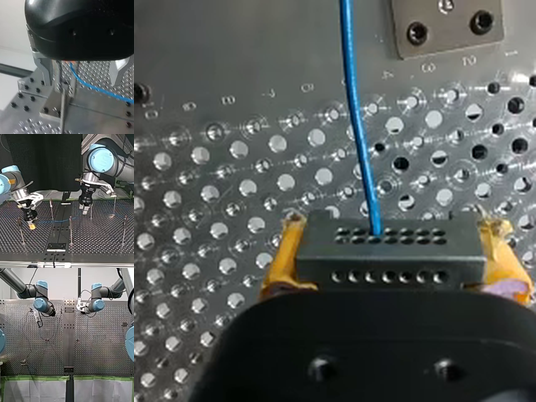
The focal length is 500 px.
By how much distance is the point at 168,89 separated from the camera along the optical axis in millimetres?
282

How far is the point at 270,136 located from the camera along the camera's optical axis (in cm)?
28.3

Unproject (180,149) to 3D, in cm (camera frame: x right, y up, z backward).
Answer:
(-8.3, 2.8, -28.7)

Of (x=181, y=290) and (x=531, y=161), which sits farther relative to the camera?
(x=181, y=290)

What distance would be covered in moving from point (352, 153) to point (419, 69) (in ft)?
0.187

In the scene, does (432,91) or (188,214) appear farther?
(188,214)

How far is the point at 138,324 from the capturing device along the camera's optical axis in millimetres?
301

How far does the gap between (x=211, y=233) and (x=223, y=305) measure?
0.044 m

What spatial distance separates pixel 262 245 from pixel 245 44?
10.9cm

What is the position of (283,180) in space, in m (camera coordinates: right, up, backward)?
(-0.028, 0.012, -0.287)

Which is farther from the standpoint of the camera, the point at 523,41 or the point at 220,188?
the point at 220,188

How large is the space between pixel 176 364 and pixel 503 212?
207mm

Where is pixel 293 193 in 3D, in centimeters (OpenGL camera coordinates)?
(-2.3, 0.4, -28.8)

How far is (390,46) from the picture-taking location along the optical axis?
0.264m

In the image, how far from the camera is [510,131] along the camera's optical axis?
0.263m

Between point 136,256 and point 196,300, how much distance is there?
0.133 feet

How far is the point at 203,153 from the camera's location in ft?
0.941

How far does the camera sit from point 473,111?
264 millimetres

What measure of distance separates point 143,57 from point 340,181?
0.120 m

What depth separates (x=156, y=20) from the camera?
277 millimetres

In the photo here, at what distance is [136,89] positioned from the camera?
0.912ft
